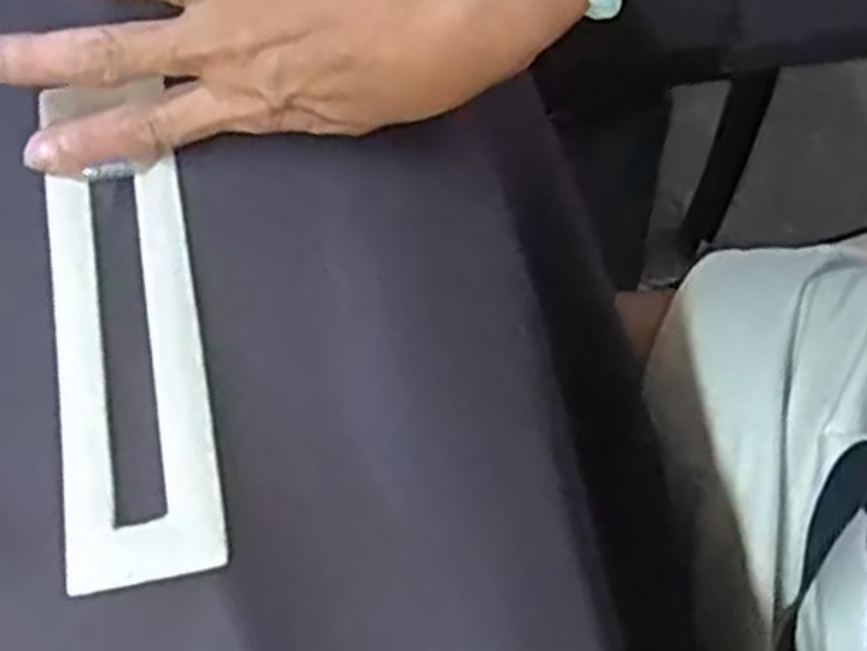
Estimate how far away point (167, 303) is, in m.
0.294
